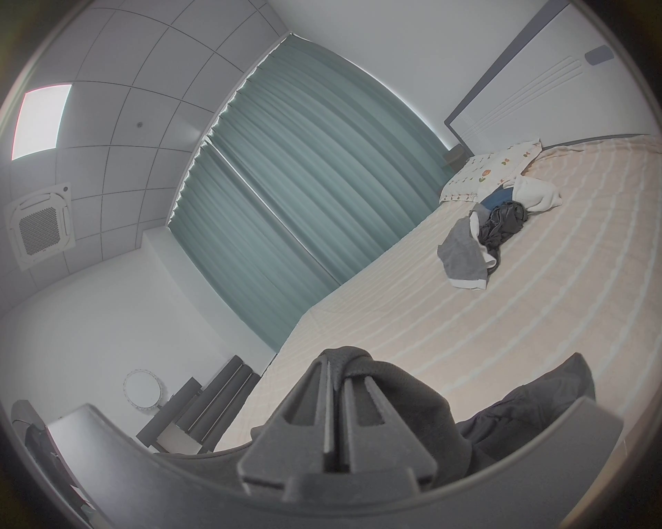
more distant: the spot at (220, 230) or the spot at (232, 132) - The spot at (220, 230)
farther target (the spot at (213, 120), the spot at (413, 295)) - The spot at (213, 120)
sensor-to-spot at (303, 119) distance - 4.8 ft
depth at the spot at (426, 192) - 4.8 ft
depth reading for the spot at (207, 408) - 4.7 ft
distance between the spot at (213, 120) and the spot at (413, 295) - 9.2 ft
